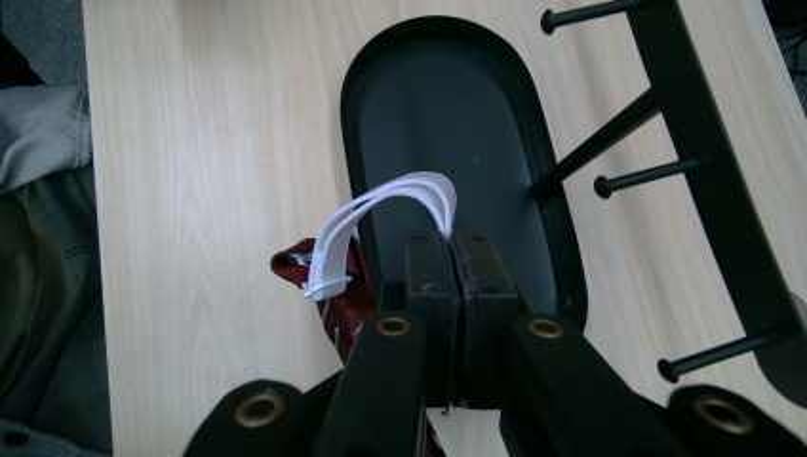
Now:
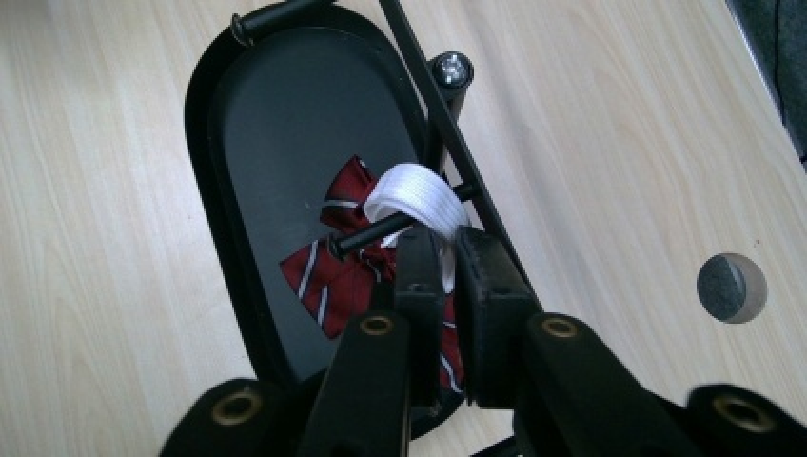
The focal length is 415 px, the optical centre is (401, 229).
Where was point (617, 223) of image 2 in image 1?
[689, 248]
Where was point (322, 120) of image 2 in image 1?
[449, 120]
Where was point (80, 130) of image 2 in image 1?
[233, 93]
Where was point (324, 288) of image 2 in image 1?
hidden
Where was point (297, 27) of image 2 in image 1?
[438, 39]
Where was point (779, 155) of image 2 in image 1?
out of view
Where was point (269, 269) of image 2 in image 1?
[386, 240]
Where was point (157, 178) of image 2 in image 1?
[295, 145]
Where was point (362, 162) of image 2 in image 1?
[479, 161]
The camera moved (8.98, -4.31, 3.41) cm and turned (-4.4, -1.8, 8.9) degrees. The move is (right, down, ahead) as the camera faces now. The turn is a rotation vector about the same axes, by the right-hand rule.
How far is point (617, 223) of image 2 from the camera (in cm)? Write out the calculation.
Same point in image 1: (689, 248)
Lens distortion: small
Corrected for the turn = (689, 248) rotated by (4.4, 1.8, -8.9) degrees = (707, 169)
Disparity in x = 707 − 617 = 90 px
Pixels from centre = 707 − 401 = 306 px
Depth = (focal length × move right − pixels from centre × move ahead) ÷ disparity = (415 × 8.98 − 306 × 3.41) ÷ 90 = (3726.7 − 1043.46) ÷ 90 = 2683.24 ÷ 90 = 29.8 cm
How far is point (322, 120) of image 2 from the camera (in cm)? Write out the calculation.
Same point in image 1: (449, 120)
Lens distortion: small
Corrected for the turn = (449, 120) rotated by (4.4, 1.8, -8.9) degrees = (443, 77)
Disparity in x = 443 − 322 = 121 px
Pixels from centre = 443 − 401 = 42 px
Depth = (focal length × move right − pixels from centre × move ahead) ÷ disparity = (415 × 8.98 − 42 × 3.41) ÷ 121 = (3726.7 − 143.22) ÷ 121 = 3583.48 ÷ 121 = 29.6 cm
